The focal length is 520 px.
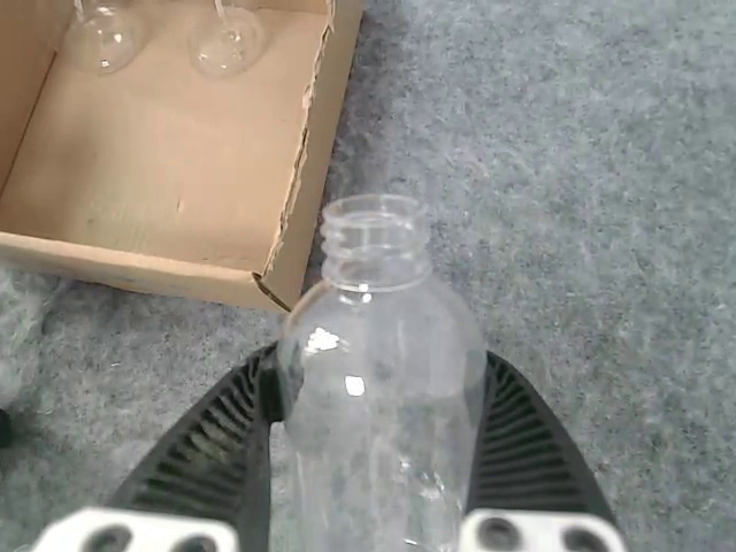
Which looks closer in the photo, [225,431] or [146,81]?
[225,431]

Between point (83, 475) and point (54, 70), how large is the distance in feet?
0.649

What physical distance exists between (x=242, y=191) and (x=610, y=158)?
0.162 metres

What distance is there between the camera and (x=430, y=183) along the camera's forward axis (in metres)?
0.229

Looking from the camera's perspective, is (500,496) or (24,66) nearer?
(500,496)

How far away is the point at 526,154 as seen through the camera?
0.229 m

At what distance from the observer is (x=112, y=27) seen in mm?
268

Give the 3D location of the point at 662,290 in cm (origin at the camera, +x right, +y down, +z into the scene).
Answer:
(11.1, 0.5, 20.4)

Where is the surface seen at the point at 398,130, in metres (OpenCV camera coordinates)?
(0.009, -0.067, 0.239)

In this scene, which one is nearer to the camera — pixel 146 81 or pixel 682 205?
pixel 682 205

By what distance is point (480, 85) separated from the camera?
0.242m

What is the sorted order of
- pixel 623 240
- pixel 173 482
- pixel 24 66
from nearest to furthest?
pixel 173 482, pixel 623 240, pixel 24 66

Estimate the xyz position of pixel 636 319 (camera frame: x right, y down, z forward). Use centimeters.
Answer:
(10.0, 1.6, 20.2)

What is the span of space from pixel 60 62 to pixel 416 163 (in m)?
0.191

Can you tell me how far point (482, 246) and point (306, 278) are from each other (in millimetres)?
75

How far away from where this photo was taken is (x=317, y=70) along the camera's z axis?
0.616 feet

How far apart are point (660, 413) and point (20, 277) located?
0.273 metres

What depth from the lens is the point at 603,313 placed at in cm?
20.4

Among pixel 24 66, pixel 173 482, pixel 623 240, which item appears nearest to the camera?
pixel 173 482

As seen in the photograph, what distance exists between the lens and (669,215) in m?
0.213

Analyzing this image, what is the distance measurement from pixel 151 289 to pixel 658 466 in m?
0.203

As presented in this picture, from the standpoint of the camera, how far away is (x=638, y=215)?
21.4 cm

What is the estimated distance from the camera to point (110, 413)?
213mm
